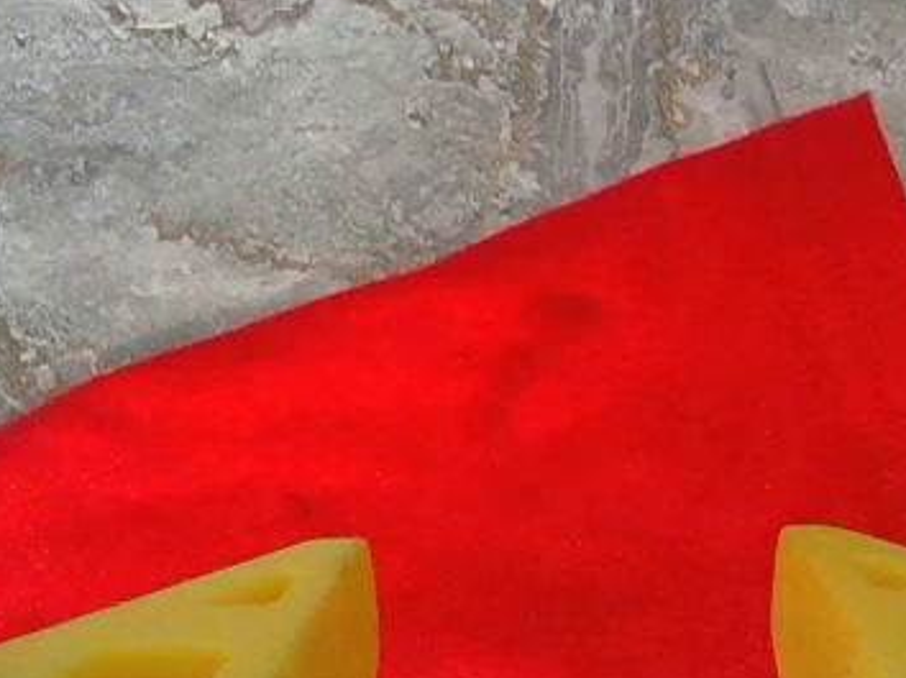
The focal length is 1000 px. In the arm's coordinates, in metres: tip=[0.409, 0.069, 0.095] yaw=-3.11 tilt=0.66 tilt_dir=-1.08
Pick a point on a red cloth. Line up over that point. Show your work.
Red cloth: at (574, 420)
Going straight down, the gripper lands at: (722, 478)
Error right in the image ≈ -0.025 m
Error up in the image ≈ 0.009 m
Image right, in the arm's axes = (cos(yaw), sin(yaw)) = (cos(-3.11), sin(-3.11)) = (-1.000, -0.032)
Image up, in the arm's axes = (-sin(yaw), cos(yaw)) = (0.032, -1.000)
Move = error right · image right + error up · image up = -0.025 · (-1.000, -0.032) + 0.009 · (0.032, -1.000) = (0.025, -0.008) m
Target = tip + move = (0.409, 0.069) + (0.025, -0.008) = (0.434, 0.061) m
Length of the move = √(0.025² + (-0.008)²) = 0.026 m
Already lined up (within 0.02 m)? 0.026 ≥ 0.02, so no
